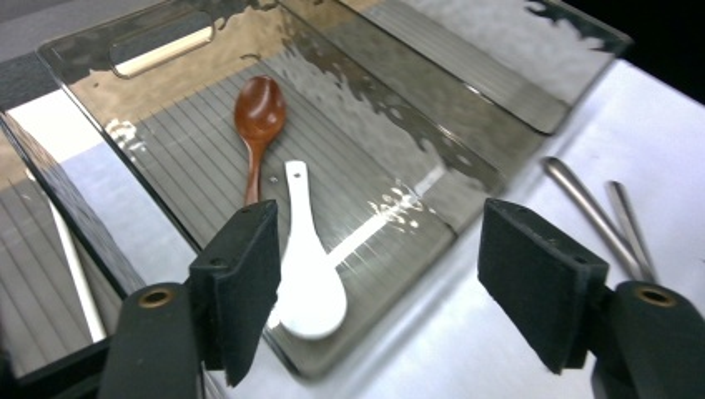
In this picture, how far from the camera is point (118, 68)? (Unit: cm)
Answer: Approximately 26.4 cm.
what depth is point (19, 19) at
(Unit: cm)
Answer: Roughly 123.0 cm from the viewpoint.
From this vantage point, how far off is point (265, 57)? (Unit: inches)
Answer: Around 13.2 in.
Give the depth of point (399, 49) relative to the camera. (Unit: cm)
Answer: Looks like 26.6 cm.
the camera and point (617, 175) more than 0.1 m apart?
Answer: Yes
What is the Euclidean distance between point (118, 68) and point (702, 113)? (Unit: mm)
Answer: I get 547 mm.
